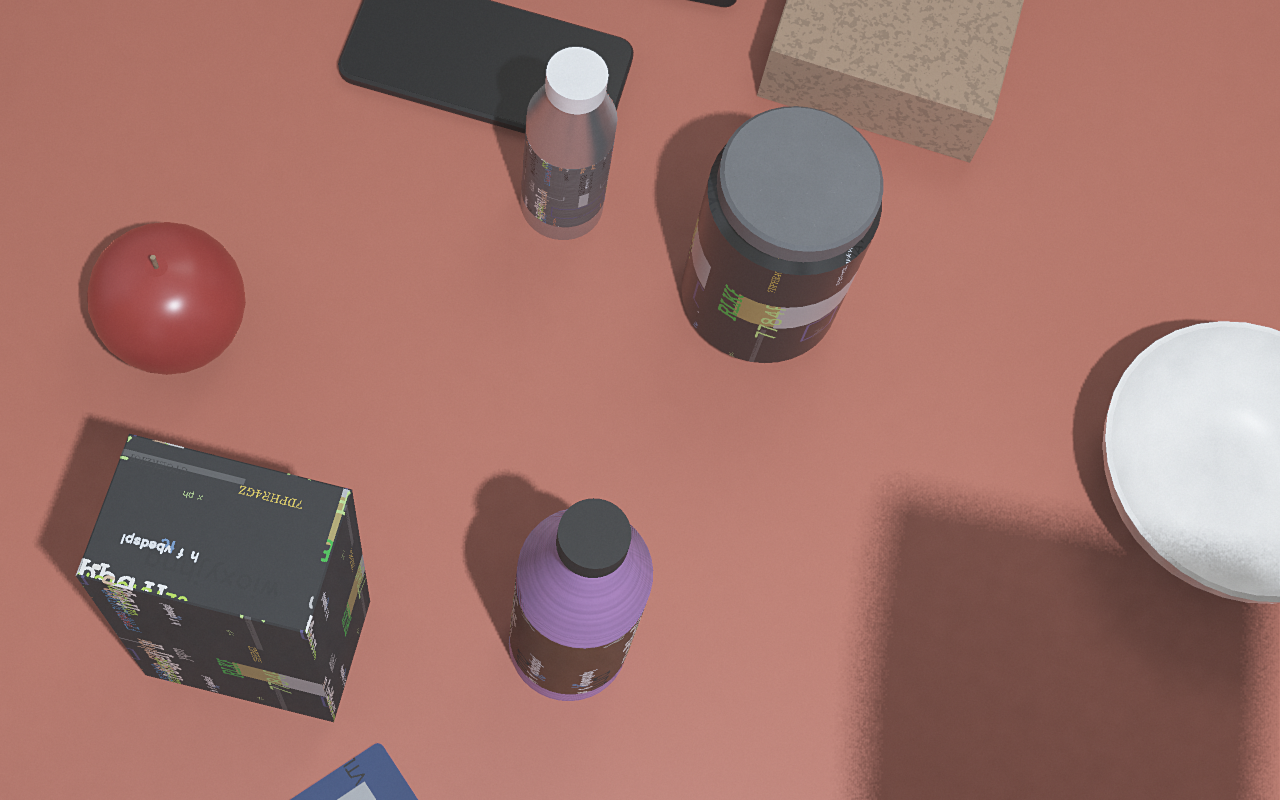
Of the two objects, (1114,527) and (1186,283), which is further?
(1186,283)

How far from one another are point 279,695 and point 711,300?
290mm

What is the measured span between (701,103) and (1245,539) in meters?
0.382

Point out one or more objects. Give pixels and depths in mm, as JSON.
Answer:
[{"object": "phone", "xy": [468, 55], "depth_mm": 979}, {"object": "bottle", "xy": [568, 146], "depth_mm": 862}]

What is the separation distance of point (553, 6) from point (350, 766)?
0.449m

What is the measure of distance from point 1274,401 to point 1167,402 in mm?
58

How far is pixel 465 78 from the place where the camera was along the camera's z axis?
97.3cm

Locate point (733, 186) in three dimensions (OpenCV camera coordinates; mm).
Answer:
(44, -101, 822)

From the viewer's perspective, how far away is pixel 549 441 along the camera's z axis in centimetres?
90.5

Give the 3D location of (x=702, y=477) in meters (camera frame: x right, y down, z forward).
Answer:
(0.033, 0.040, 0.905)

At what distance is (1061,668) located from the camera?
88.5 cm

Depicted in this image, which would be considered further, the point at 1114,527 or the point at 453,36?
the point at 453,36

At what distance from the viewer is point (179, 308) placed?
84.2cm

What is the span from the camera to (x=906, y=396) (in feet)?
3.067

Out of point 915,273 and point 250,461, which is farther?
point 915,273

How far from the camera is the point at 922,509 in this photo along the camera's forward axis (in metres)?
0.911

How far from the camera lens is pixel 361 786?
2.715 ft

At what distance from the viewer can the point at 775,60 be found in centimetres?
96.1
